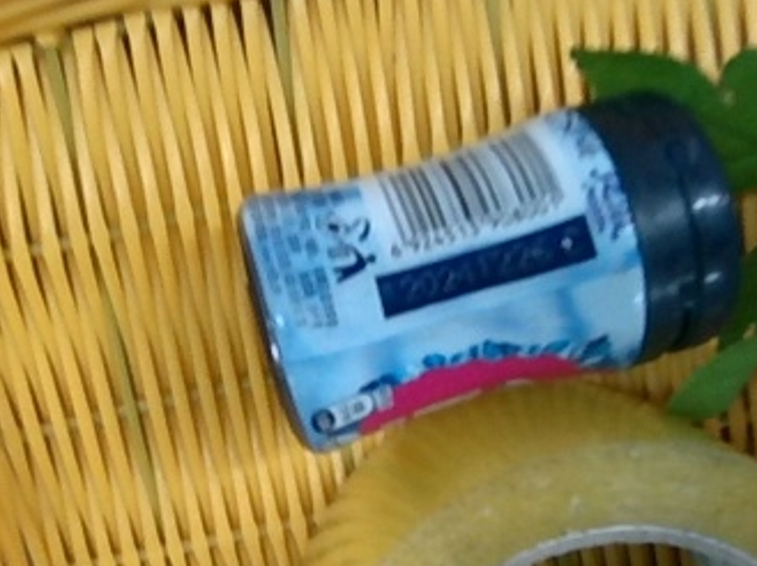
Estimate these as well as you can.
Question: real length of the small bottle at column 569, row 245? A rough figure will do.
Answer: approximately 8 cm

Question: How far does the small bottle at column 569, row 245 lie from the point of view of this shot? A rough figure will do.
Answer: approximately 14 cm

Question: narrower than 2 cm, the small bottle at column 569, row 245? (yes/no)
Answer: no

